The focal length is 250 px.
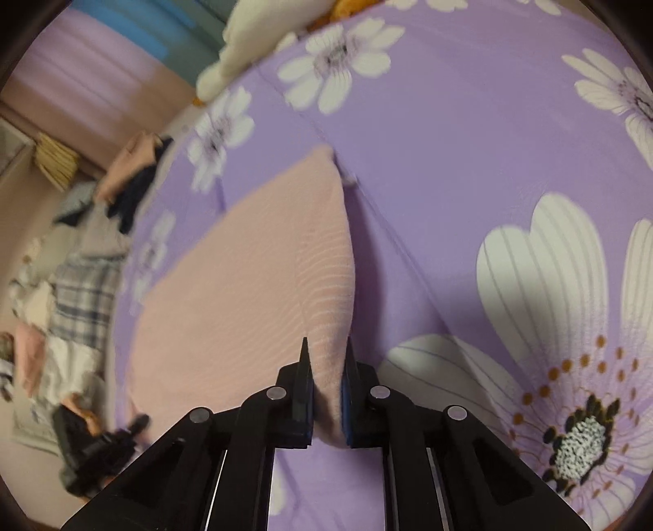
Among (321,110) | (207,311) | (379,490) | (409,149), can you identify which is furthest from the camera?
(321,110)

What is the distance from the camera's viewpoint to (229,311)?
0.21 metres

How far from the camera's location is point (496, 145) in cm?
13.0

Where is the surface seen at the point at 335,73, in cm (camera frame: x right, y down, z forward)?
(1.4, -30.4, 27.7)

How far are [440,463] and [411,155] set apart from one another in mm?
195

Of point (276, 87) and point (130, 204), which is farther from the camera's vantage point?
point (130, 204)

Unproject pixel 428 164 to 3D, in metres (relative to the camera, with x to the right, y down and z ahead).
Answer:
(0.075, -0.085, 0.160)

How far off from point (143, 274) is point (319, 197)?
0.53 meters

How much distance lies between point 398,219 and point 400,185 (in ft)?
0.10

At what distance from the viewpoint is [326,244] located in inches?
6.32

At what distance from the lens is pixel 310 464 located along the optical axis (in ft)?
0.42

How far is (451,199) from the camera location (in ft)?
0.47

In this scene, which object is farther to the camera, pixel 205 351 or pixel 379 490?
pixel 205 351

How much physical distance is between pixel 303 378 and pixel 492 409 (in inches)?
3.61

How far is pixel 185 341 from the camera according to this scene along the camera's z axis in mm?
240

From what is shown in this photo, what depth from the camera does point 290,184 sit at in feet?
0.76

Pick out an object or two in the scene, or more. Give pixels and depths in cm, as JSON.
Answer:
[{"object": "sheet", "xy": [469, 163], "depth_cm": 14.0}]

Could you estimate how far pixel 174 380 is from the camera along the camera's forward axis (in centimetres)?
22.9
